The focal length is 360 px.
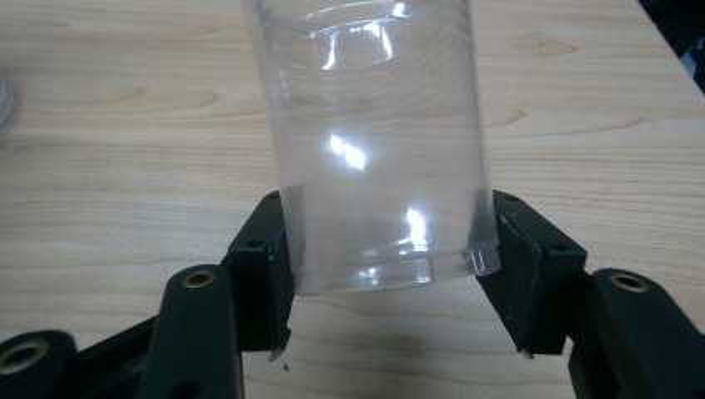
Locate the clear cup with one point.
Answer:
(378,142)

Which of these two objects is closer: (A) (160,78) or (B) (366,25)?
(B) (366,25)

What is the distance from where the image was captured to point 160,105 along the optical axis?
0.637 ft

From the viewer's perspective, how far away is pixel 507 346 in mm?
129

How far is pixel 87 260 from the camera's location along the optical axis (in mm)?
144

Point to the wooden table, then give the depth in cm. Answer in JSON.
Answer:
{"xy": [125, 167], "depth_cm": 17.1}

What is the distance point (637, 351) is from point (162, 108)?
0.697 feet

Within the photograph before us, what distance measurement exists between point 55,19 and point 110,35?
1.81 inches

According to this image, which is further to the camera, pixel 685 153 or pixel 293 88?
pixel 685 153

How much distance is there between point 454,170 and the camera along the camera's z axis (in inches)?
3.05

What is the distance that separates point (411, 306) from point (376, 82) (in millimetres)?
91

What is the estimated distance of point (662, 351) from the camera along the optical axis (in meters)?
0.051

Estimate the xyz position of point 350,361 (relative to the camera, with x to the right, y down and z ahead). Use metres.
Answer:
(-0.001, 0.056, 0.125)

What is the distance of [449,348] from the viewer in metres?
0.128

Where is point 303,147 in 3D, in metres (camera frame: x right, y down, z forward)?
(-0.010, -0.011, 0.078)

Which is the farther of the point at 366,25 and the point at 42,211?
the point at 42,211

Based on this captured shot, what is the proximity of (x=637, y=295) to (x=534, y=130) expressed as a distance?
14.3 centimetres

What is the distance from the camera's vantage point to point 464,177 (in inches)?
3.09

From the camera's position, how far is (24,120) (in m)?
0.186
